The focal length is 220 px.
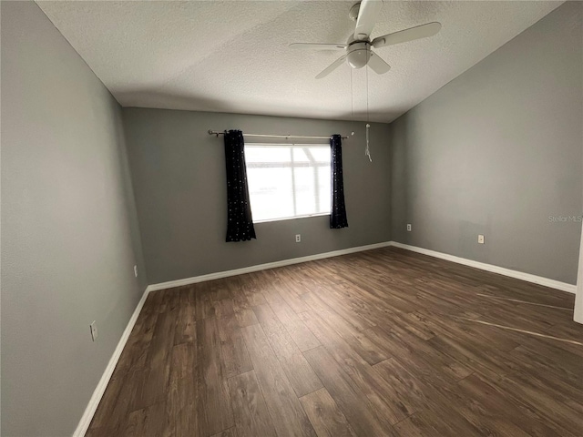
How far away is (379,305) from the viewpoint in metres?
2.18

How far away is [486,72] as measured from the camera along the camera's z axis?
2.61 metres

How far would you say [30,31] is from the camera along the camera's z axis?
1099mm

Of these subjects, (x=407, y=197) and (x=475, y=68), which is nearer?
(x=475, y=68)

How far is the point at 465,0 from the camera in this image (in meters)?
1.82

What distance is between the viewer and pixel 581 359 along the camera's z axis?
139cm

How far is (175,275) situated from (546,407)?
3303 millimetres

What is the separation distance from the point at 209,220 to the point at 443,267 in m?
3.23

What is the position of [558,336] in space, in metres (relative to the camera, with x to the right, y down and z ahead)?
(1.92, 0.85, 1.61)

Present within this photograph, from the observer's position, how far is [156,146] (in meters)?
2.70

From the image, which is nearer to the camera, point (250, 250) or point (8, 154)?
point (8, 154)

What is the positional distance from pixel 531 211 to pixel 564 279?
2.34 feet

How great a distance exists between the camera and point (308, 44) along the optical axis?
1.53 m

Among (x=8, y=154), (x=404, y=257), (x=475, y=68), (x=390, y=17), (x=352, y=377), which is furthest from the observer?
(x=404, y=257)

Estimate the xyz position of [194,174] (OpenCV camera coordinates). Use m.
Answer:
(-1.25, -0.57, 2.88)

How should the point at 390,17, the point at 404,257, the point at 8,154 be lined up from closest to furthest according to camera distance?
the point at 8,154 < the point at 390,17 < the point at 404,257

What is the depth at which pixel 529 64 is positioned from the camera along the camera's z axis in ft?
7.47

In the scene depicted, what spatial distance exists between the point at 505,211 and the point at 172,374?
3649 mm

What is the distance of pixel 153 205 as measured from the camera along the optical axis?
9.04ft

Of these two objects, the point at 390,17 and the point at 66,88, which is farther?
the point at 390,17

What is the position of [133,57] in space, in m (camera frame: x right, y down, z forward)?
(-1.27, -1.29, 1.80)

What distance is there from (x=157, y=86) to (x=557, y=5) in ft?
12.4

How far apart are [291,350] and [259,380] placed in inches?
12.6
